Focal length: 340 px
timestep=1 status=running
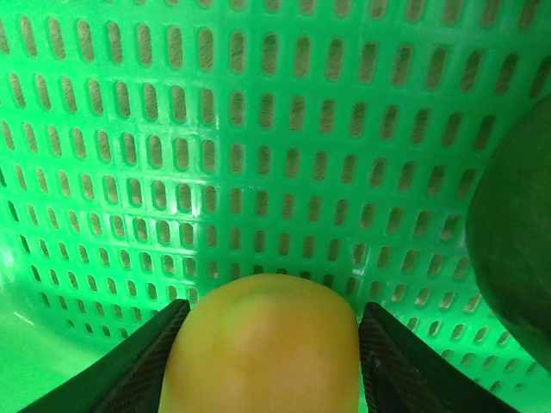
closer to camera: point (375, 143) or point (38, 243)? point (375, 143)
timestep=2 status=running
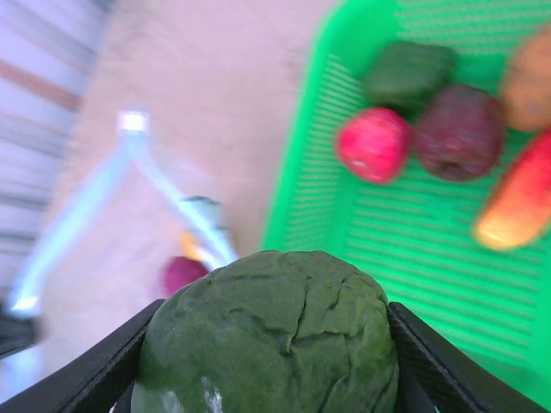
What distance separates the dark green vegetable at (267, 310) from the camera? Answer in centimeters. 7.9 centimetres
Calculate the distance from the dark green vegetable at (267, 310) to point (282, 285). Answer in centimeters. 0.9 centimetres
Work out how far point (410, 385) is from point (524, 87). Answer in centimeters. 28.6 centimetres
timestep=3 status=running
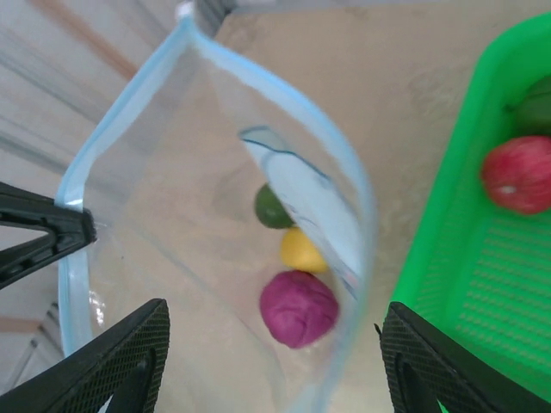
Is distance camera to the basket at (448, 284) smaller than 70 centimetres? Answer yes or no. yes
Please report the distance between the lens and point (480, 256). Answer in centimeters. 34.8 centimetres
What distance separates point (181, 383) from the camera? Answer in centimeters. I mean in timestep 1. 7.2 centimetres
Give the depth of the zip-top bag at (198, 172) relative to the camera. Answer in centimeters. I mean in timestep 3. 60.0 centimetres
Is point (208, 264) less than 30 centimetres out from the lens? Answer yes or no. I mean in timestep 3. no
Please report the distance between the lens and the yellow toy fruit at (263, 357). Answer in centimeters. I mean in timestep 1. 6.7 centimetres
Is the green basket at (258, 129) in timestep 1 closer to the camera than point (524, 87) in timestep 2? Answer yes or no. yes
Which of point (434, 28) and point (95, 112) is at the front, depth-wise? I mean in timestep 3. point (434, 28)
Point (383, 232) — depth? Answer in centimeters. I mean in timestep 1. 8.7 centimetres
